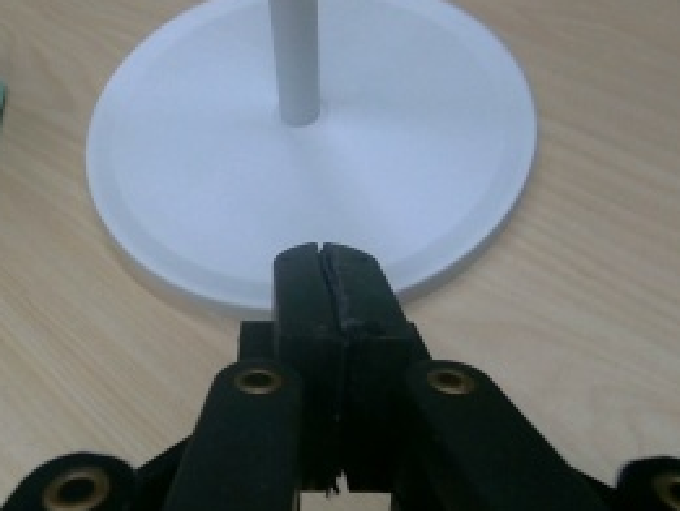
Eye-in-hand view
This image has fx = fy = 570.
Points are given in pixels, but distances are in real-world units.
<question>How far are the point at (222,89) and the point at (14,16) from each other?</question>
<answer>Measured in 3D, the distance from the point at (222,89) to the point at (14,16) is 17.0cm.</answer>
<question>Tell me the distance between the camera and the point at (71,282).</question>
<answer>In this image, the depth of the point at (71,282) is roughly 23.2cm.</answer>
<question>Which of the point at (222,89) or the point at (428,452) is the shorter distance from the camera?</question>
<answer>Comparing the point at (222,89) and the point at (428,452), the smaller distance from the camera belongs to the point at (428,452).</answer>
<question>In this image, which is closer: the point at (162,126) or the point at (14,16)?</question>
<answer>In the comparison between the point at (162,126) and the point at (14,16), the closer to the camera is the point at (162,126).</answer>
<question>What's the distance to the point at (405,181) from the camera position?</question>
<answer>The point at (405,181) is at a depth of 24.4cm.</answer>
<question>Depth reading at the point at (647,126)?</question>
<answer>The distance between the lens and the point at (647,126) is 27.0cm.</answer>
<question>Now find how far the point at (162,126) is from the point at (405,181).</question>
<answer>The segment joining the point at (405,181) and the point at (162,126) has a length of 11.8cm.</answer>
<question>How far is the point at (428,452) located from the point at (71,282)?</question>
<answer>A string stretched from the point at (428,452) to the point at (71,282) would measure 20.8cm.</answer>
